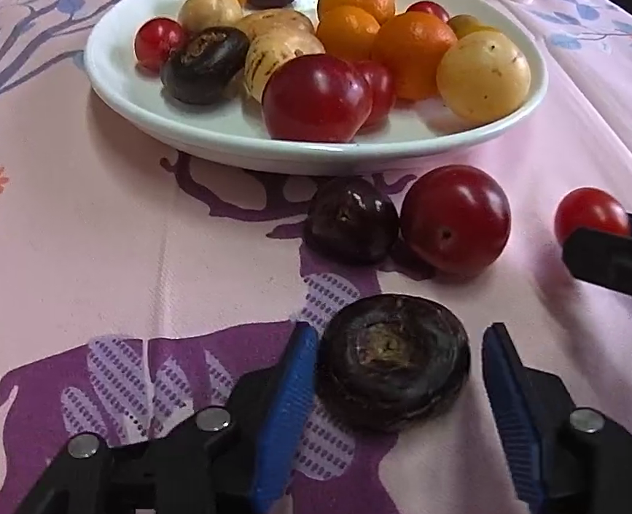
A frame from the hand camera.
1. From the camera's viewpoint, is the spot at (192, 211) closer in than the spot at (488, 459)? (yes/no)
No.
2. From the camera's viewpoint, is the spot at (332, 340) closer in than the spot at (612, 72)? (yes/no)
Yes.
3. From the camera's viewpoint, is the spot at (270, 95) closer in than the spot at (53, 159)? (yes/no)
Yes.
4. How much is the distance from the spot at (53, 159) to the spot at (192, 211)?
8.6 centimetres.
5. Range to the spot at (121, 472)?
7.5 centimetres.
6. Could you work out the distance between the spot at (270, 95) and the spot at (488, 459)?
14.2 centimetres.
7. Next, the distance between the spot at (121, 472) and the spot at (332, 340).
6.9 centimetres.
